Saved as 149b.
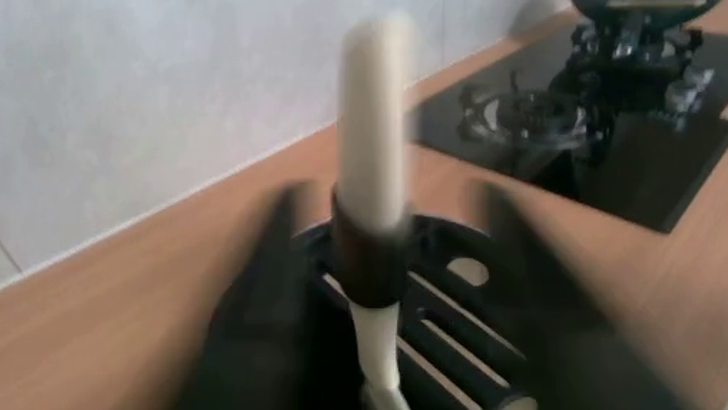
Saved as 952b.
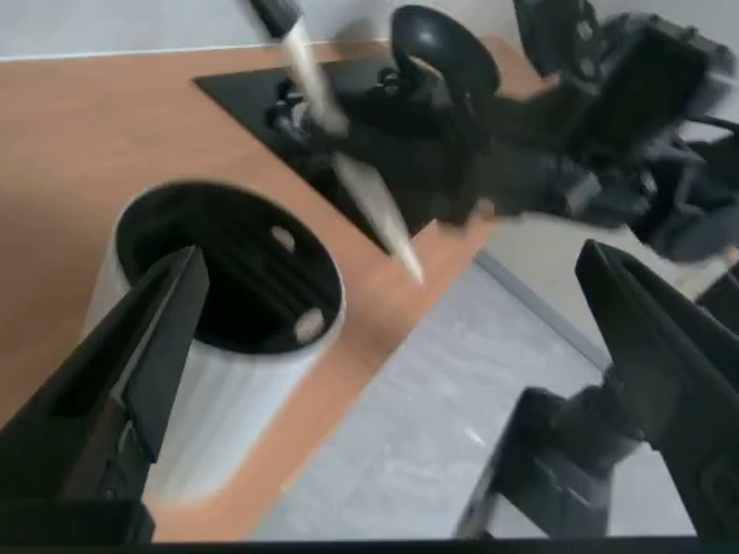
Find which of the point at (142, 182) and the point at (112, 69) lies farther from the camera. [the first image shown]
point at (142, 182)

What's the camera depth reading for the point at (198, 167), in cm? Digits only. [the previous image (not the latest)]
61.2

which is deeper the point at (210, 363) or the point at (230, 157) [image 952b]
point at (230, 157)

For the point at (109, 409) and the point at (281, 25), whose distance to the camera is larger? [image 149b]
point at (281, 25)

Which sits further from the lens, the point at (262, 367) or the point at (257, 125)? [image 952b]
point at (257, 125)

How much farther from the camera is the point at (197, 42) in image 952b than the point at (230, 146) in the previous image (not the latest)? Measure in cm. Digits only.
16.9

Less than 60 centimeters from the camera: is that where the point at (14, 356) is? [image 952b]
yep

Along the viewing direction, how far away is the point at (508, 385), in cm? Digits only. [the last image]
206.4

